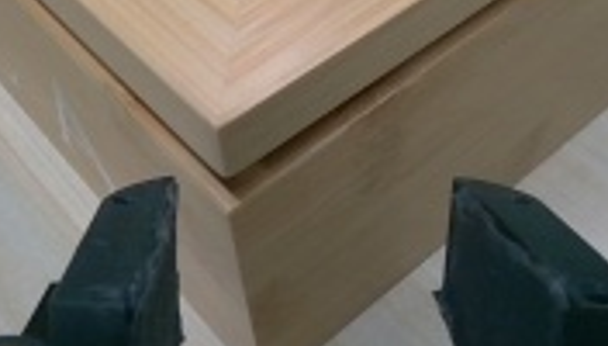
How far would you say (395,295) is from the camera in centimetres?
18.2

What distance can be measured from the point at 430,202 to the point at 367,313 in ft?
0.11

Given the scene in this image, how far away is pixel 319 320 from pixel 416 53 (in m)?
0.06

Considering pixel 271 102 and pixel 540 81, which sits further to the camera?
pixel 540 81

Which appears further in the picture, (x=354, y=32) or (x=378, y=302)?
(x=378, y=302)

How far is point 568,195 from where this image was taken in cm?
19.7

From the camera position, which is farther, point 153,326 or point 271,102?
point 271,102

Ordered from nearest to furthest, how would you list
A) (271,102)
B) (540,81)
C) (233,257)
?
1. (271,102)
2. (233,257)
3. (540,81)

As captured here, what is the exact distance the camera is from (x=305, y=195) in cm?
12.1

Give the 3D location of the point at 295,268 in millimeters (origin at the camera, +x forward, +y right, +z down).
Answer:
(136, -2, 17)

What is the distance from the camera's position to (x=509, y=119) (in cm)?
16.5

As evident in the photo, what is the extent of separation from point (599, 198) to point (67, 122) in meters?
0.13

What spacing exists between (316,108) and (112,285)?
4.5cm

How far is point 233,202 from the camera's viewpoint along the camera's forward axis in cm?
10.9

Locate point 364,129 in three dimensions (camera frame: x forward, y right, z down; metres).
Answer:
(0.121, 0.009, -0.007)

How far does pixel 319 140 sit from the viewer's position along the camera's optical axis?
0.12 meters

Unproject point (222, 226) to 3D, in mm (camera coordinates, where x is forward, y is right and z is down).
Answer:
(115, -13, 8)

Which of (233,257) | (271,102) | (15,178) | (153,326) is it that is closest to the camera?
(153,326)

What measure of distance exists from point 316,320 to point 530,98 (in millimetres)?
66

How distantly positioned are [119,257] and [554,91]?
4.98 inches

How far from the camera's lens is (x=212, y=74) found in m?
0.10

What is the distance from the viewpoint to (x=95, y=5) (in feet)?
0.35

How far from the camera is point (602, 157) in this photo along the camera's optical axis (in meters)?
0.20
